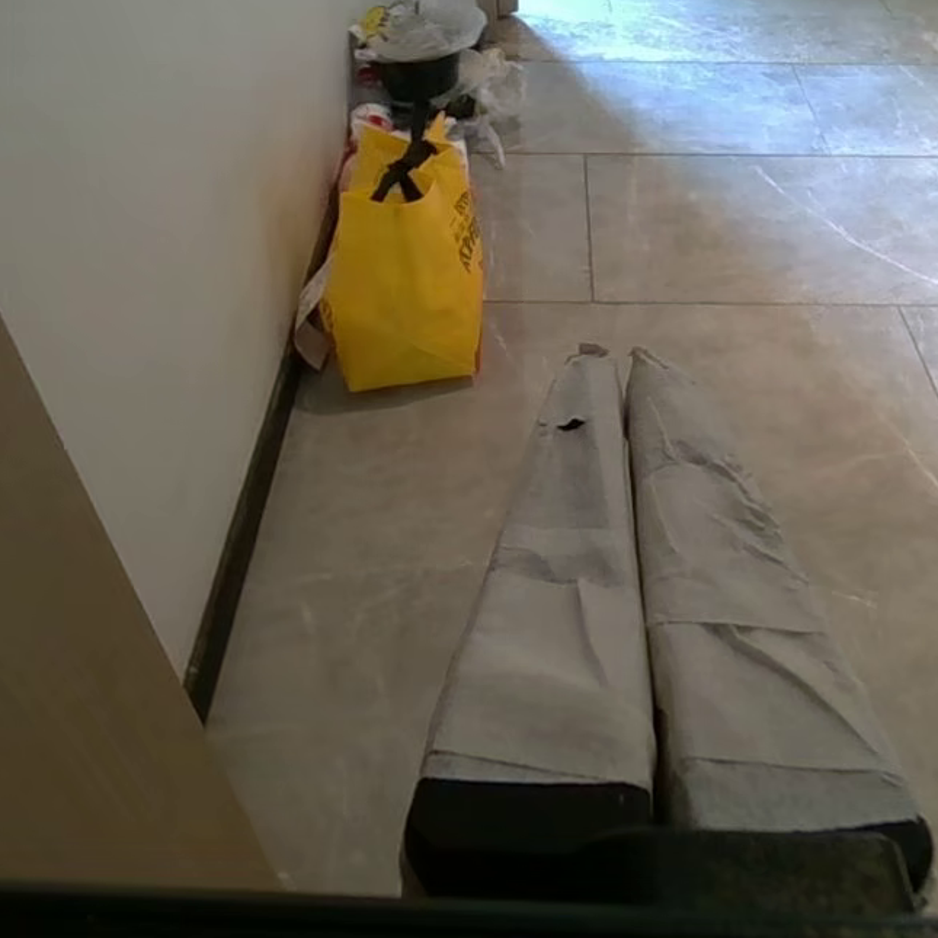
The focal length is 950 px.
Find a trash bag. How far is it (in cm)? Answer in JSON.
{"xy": [416, 31], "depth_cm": 145.6}
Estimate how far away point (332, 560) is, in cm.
95.0
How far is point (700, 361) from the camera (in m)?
1.184
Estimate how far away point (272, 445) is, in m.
1.053
